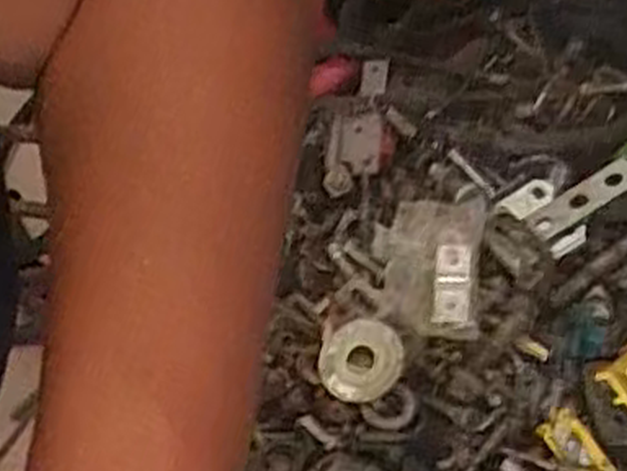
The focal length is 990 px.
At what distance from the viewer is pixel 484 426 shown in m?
0.53

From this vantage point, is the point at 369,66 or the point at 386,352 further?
the point at 369,66

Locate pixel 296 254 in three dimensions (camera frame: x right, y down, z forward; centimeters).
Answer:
(-1.0, 1.1, 59.9)

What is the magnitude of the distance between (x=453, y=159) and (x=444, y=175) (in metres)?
0.01

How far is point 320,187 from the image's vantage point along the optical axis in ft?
2.00

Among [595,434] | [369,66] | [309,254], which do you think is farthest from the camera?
[369,66]

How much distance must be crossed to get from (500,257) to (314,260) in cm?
10.9

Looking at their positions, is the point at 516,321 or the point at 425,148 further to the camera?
the point at 425,148

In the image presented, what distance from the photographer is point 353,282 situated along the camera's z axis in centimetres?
57.2

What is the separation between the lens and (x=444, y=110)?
2.091 feet

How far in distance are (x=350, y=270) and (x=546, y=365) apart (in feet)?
0.41

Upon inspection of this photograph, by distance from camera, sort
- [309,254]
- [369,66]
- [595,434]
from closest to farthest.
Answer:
[595,434]
[309,254]
[369,66]

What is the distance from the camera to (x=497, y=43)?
688mm

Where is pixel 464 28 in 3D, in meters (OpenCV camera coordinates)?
(0.106, -0.145, 0.696)

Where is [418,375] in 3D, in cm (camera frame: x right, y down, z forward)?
(5.8, 7.7, 54.7)

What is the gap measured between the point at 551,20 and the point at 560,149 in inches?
3.77

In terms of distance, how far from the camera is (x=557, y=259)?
1.842ft

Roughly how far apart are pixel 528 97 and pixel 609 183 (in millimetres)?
76

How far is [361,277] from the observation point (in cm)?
57.2

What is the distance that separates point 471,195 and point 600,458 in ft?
0.54

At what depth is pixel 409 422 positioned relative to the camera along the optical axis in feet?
1.73

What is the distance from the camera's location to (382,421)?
529mm

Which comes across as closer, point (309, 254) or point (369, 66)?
point (309, 254)
